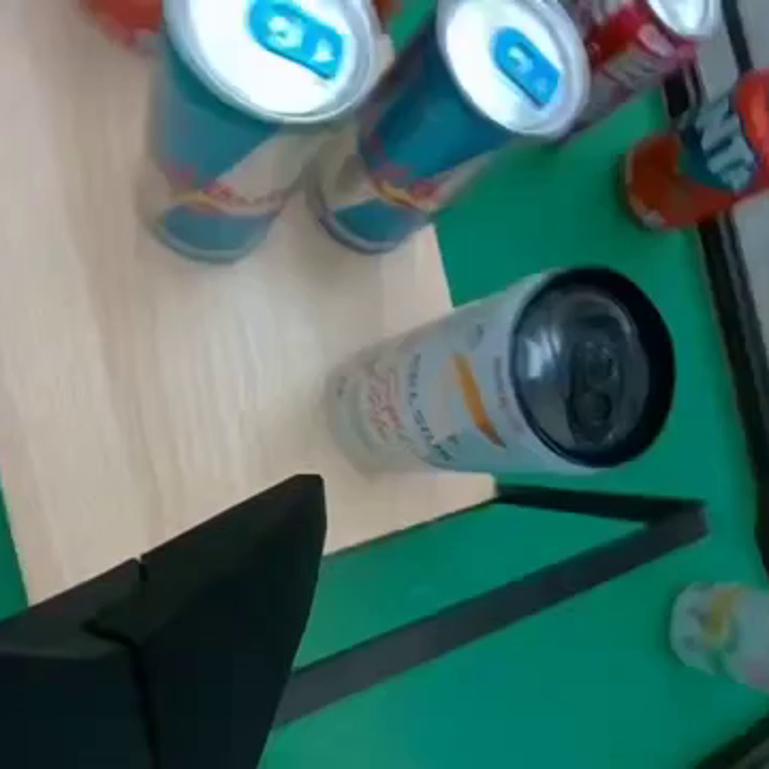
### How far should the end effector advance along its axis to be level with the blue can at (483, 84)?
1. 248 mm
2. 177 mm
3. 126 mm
3

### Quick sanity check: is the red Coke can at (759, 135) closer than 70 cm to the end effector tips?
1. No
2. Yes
2

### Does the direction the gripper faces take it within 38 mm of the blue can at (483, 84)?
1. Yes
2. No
2

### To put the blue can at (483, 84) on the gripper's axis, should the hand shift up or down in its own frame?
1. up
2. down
1

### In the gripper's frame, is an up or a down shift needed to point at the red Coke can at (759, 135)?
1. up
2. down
1

